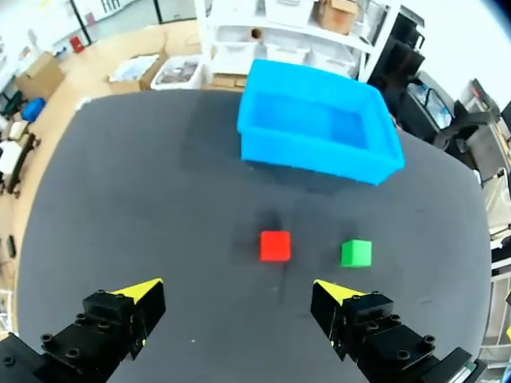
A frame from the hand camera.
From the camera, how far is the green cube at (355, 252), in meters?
0.210m, roughly.
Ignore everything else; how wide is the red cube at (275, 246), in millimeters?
Maybe 34mm.
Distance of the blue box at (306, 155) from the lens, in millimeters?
That's 243mm.
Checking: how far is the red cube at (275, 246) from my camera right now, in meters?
That's 0.214m.
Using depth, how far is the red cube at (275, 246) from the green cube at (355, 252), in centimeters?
Just about 10.1cm.
